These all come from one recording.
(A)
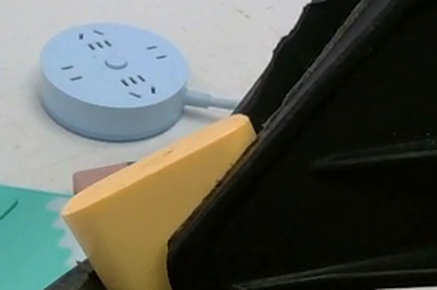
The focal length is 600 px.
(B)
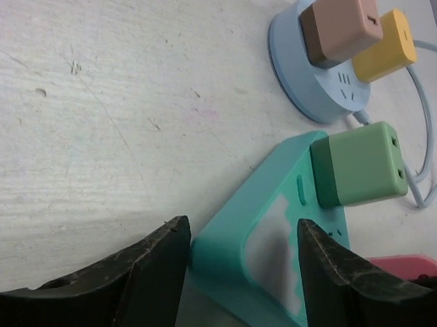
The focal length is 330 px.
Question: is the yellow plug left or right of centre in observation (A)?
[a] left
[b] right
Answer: a

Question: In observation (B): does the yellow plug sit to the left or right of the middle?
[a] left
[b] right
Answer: b

